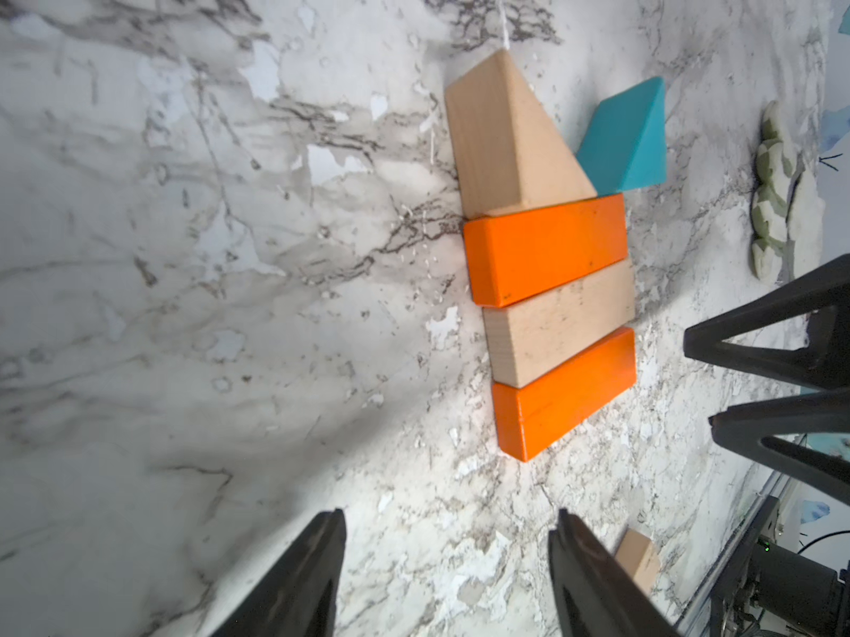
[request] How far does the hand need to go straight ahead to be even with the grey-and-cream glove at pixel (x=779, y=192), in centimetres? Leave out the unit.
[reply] 28
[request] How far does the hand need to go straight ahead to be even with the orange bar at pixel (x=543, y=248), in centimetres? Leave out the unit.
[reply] 7
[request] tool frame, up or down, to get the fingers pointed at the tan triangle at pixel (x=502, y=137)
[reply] up
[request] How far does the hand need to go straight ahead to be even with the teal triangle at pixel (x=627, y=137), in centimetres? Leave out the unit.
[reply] 10
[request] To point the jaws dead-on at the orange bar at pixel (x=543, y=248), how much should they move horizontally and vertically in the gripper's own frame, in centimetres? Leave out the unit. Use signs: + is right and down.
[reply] +4, -5
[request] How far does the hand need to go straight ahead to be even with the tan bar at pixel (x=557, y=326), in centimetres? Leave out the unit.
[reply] 7
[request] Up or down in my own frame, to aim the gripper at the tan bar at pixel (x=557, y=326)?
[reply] up
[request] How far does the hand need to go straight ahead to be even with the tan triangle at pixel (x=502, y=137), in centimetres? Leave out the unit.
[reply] 6
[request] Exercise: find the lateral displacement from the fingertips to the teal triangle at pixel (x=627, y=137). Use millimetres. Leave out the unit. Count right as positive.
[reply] +74
